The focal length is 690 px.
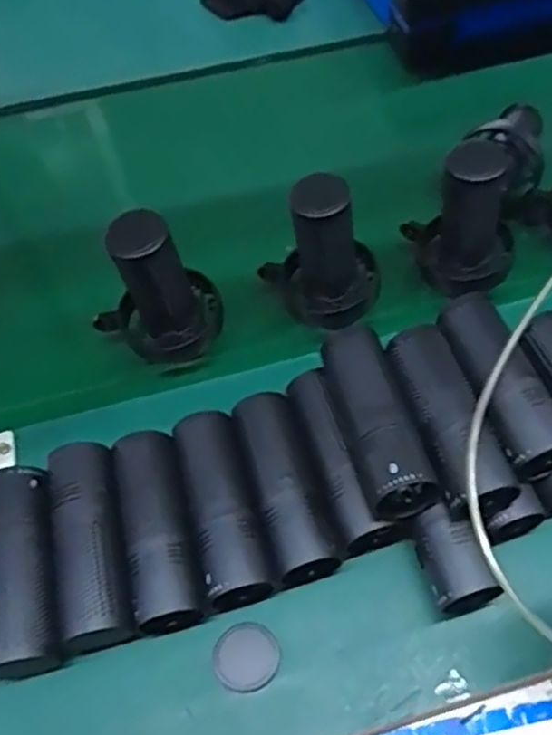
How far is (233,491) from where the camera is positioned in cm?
57.1

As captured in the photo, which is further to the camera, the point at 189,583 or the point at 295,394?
the point at 295,394

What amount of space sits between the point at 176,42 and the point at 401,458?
102.6 cm

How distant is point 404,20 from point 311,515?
28.62 inches

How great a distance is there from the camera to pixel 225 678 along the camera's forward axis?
53.4 centimetres

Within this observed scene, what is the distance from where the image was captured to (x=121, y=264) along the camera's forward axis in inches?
23.89

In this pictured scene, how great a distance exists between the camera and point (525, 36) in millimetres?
982

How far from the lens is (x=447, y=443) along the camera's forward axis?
0.522 metres

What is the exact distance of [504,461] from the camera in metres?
0.525

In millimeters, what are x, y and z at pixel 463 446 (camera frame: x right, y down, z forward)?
(144, 61, 514)

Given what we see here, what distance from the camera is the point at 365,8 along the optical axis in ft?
3.410

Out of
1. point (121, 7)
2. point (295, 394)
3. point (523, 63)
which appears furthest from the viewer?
point (121, 7)

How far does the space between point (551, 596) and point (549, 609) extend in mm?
12

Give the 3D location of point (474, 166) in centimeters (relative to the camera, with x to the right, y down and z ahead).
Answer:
(17.4, -17.6, 60.2)

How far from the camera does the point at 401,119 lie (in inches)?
40.69

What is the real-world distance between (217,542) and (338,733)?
0.172m

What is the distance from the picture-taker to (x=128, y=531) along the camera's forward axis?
557mm

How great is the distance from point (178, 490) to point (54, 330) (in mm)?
319

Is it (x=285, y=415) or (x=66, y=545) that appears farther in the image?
(x=285, y=415)

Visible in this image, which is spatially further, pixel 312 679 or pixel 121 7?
pixel 121 7

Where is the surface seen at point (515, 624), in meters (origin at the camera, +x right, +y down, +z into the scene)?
(0.191, 0.205, 0.524)

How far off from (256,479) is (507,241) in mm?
356

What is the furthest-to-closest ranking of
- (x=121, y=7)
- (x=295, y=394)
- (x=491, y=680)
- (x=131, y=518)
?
(x=121, y=7) > (x=295, y=394) > (x=131, y=518) > (x=491, y=680)
